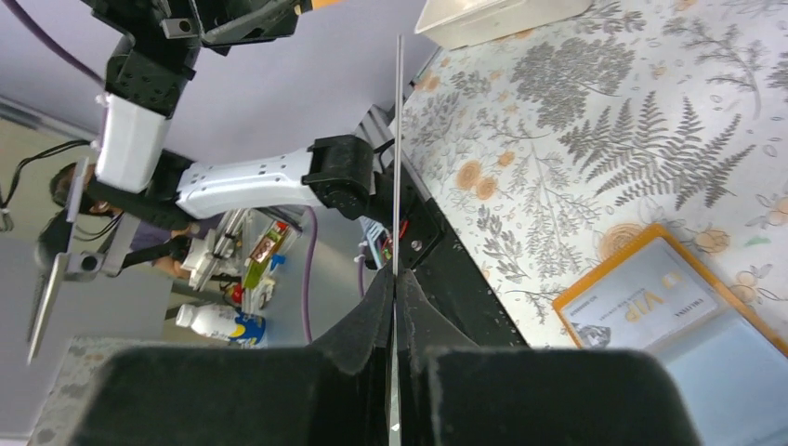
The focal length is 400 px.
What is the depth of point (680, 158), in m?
0.30
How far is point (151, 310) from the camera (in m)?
2.33
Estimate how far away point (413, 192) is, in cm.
55.1
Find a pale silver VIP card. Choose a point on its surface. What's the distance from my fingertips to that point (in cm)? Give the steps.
Where the fingertips would meet: at (395, 277), depth ≈ 14.9 cm
Pale silver VIP card: at (652, 296), depth ≈ 27.7 cm
Forward = object depth - fingertip depth = 27.7 - 14.9 = 12.8 cm
Right of the fingertips ≈ 17.8 cm
Down from the fingertips ≈ 3.0 cm
Total distance = √(forward² + right² + down²) = √(12.8² + 17.8² + 3.0²) = 22.1 cm
